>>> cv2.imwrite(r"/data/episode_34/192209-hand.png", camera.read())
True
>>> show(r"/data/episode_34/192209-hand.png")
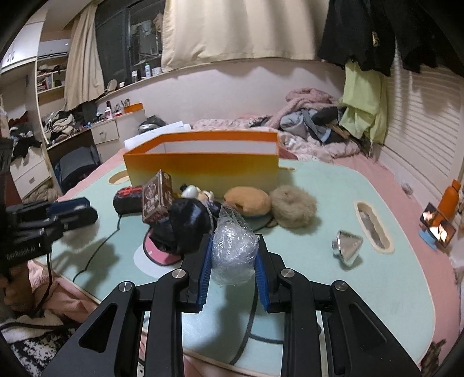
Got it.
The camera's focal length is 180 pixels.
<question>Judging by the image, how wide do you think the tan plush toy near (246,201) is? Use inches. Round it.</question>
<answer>2 inches.</answer>
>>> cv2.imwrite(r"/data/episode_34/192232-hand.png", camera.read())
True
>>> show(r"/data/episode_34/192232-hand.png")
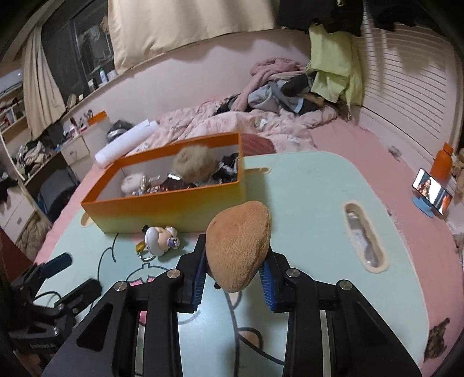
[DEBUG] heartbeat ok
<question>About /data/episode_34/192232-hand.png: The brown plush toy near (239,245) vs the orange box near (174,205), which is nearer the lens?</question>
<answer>The brown plush toy.</answer>
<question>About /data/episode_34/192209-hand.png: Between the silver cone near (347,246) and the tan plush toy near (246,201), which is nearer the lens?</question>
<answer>The silver cone.</answer>
